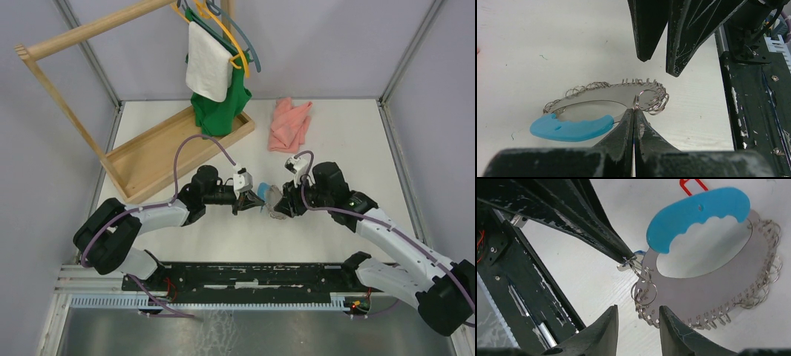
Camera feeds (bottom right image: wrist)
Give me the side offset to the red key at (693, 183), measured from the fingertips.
Right: 6.9 cm
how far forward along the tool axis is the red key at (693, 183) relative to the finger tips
19.2 cm
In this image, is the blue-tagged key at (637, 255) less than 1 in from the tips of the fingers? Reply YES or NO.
NO
